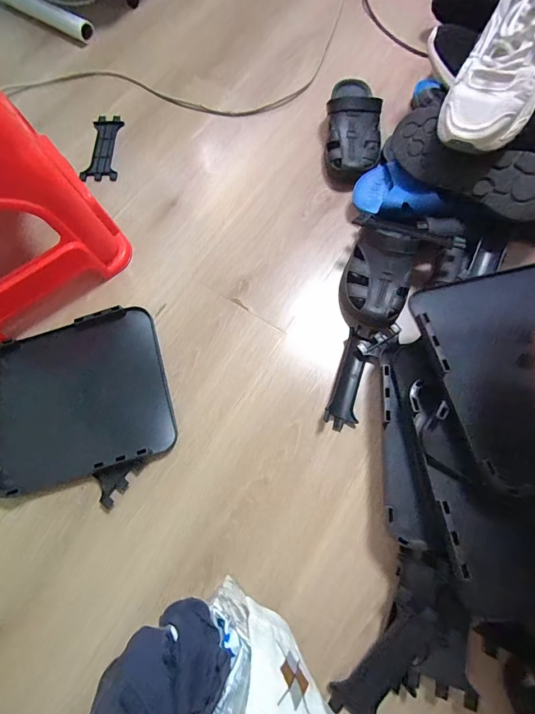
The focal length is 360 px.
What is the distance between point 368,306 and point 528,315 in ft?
0.649

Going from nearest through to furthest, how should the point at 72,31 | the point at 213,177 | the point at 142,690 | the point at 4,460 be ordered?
the point at 142,690, the point at 4,460, the point at 213,177, the point at 72,31

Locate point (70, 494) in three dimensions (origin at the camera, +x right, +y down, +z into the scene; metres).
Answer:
(-0.280, 0.194, 0.508)

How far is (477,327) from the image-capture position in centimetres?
48.6

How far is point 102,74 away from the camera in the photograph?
28.73 inches

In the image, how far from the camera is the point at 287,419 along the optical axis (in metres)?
0.539

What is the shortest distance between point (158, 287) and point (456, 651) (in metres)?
0.630

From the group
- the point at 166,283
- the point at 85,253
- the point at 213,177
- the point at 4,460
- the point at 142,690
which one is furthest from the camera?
the point at 213,177

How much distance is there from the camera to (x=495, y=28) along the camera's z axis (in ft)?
1.523

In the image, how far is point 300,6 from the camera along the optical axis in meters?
0.824

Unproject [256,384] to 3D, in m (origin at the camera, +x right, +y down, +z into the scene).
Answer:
(-0.018, 0.042, 0.560)

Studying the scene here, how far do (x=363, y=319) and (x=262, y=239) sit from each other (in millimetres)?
225

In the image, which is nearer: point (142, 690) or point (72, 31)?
point (142, 690)

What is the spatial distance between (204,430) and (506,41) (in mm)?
627

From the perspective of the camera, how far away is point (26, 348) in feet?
1.850

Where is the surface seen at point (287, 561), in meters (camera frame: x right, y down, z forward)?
(0.025, 0.264, 0.480)

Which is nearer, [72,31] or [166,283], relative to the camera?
[166,283]

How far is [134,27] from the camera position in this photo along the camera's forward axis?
2.466ft

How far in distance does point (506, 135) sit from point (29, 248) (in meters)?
0.761

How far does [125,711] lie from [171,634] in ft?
0.196

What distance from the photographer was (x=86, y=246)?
0.550 metres

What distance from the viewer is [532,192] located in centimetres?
51.2

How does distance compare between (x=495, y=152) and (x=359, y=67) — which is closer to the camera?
(x=495, y=152)
